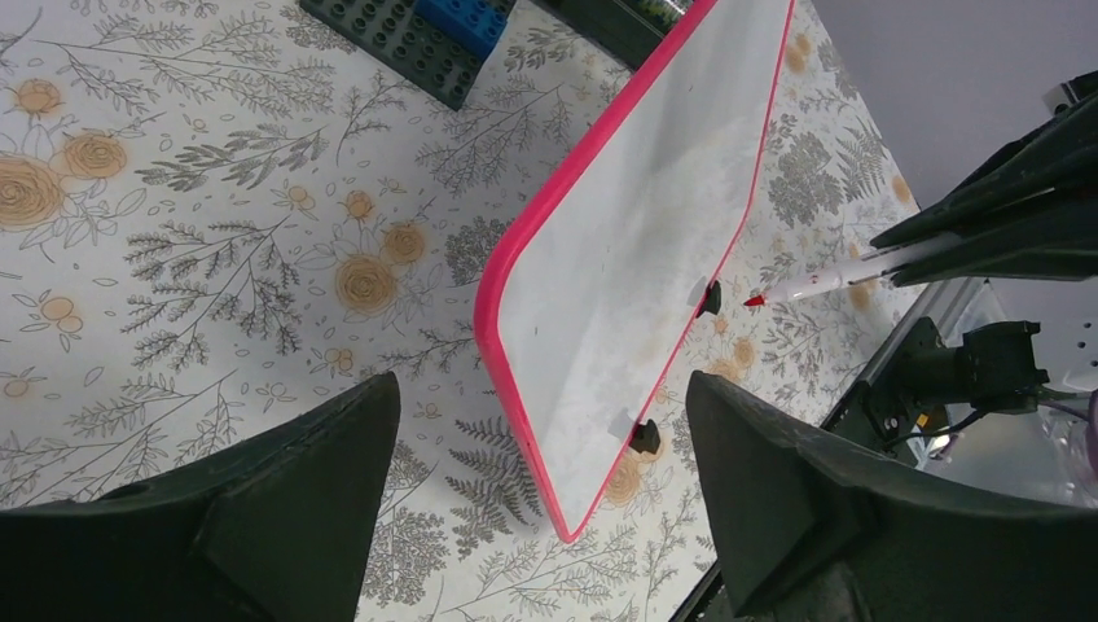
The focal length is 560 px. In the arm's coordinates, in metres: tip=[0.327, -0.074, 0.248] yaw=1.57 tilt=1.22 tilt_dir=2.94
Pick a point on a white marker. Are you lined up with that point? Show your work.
White marker: at (886, 259)
Where the gripper would land if lowered vertically: (367, 441)
Offset right in the picture: about 0.128 m
Offset up in the picture: about 0.054 m
Picture right, in the arm's axes = (cos(yaw), sin(yaw)) = (cos(1.57), sin(1.57)) = (0.001, 1.000)
Picture up, in the arm's axes = (-sin(yaw), cos(yaw)) = (-1.000, 0.001)
Move = offset right * picture right + offset up * picture up = 0.128 * (0.001, 1.000) + 0.054 * (-1.000, 0.001) = (-0.054, 0.128) m
Target = tip + move = (0.327, -0.074) + (-0.054, 0.128) = (0.273, 0.054) m
Length of the move = sqrt((-0.054)^2 + 0.128^2) = 0.139 m
Lined up (within 0.02 m)? 0.139 >= 0.02, so no
